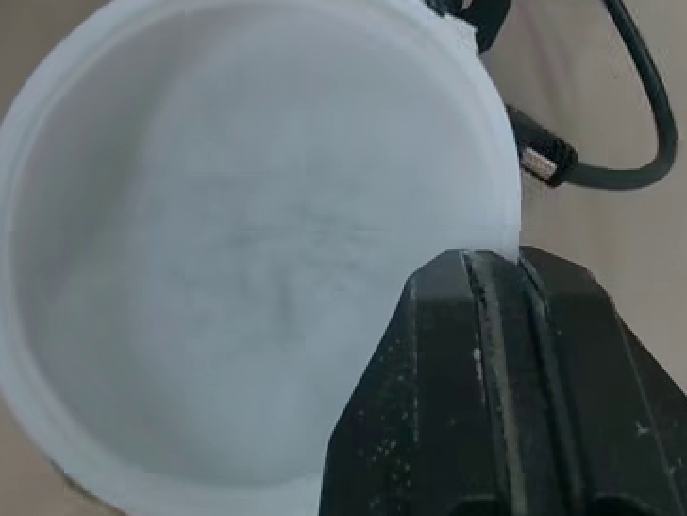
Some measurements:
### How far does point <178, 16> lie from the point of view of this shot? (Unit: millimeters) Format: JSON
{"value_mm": 102}

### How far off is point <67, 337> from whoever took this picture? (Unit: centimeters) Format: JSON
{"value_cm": 10.7}

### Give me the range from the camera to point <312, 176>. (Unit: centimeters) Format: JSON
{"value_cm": 11.9}

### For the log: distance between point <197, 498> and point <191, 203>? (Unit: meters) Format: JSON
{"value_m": 0.045}

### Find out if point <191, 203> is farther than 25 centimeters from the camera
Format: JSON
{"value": false}

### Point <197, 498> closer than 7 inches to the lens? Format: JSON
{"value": true}

